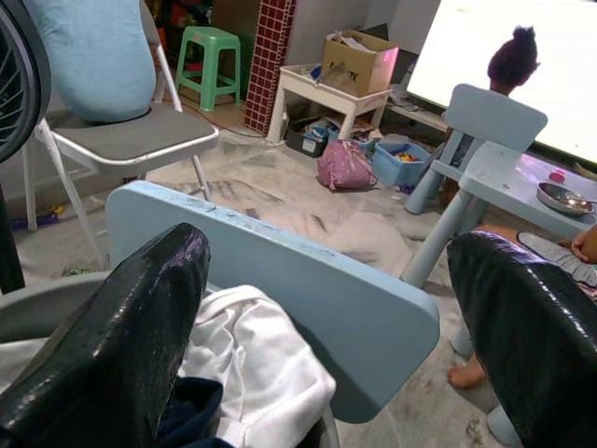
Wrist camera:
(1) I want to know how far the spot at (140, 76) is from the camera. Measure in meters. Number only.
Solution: 1.083
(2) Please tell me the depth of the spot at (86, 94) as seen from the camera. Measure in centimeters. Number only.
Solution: 98.2
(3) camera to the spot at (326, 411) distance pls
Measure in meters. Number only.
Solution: 0.299
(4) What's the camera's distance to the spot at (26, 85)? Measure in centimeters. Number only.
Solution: 45.5
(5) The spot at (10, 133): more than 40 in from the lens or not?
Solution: No
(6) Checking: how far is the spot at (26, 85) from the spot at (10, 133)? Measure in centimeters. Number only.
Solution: 6.7
